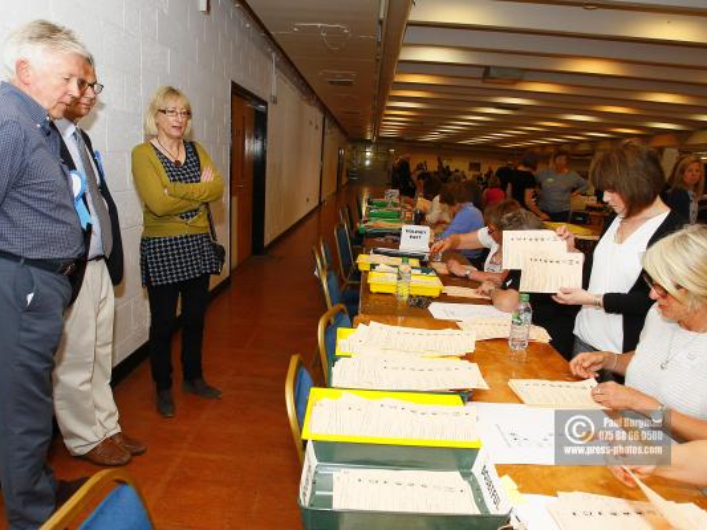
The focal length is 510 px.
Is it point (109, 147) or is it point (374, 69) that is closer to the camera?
point (109, 147)

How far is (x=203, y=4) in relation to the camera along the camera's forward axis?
3894 mm

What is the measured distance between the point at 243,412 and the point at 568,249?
1.86 metres

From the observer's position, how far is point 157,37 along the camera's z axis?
10.7ft

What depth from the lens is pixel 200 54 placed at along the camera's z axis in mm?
4012

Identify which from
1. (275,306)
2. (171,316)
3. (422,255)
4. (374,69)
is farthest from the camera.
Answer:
(374,69)

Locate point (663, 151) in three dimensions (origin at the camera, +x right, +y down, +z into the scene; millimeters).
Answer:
(8715, -3188, 14527)

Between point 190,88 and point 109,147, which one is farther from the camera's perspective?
point 190,88

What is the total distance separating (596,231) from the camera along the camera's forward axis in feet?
25.6

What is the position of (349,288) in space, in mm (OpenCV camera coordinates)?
(-33, 181, 3996)

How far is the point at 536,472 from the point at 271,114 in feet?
20.4

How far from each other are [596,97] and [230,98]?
7461 millimetres

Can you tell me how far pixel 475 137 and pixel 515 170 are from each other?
1407cm

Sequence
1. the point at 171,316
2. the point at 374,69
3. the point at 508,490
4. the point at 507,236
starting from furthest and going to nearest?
the point at 374,69 → the point at 171,316 → the point at 507,236 → the point at 508,490

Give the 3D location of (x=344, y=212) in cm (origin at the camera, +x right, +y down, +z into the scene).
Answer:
(-13, -73, 715)

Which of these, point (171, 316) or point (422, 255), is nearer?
point (171, 316)

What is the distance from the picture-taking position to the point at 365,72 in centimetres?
730

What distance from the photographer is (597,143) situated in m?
18.9

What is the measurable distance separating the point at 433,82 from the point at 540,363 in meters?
7.68

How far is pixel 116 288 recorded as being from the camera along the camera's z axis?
299 cm

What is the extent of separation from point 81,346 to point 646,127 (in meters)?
15.8

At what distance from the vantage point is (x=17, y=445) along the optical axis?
1.63m

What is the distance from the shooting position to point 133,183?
122 inches
